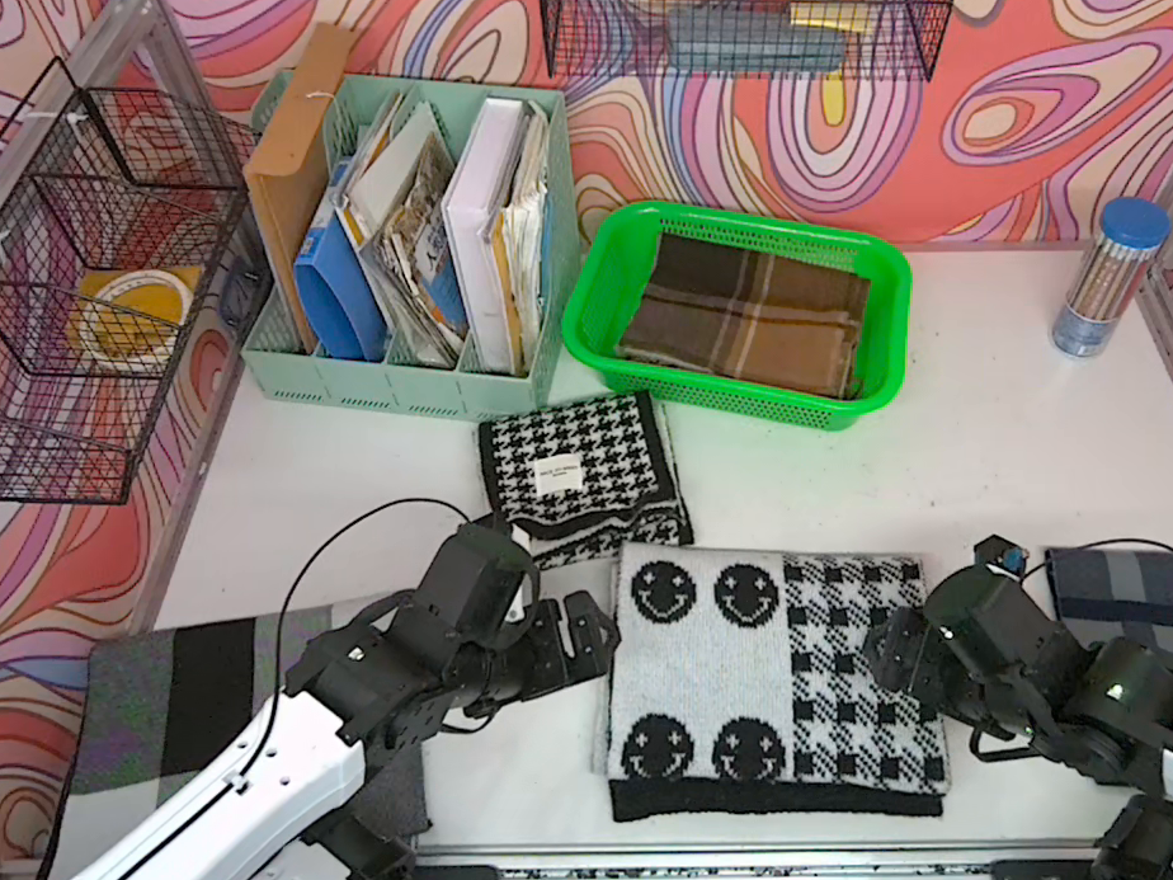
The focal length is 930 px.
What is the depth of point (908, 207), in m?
1.218
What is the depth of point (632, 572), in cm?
89.0
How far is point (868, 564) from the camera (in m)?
0.902
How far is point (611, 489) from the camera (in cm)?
95.1
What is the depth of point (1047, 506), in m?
0.990
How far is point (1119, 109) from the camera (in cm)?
111.0
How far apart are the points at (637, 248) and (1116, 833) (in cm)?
75.2
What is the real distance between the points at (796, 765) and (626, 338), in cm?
47.9
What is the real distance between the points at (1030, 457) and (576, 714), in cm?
55.8
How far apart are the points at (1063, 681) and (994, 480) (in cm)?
41.1
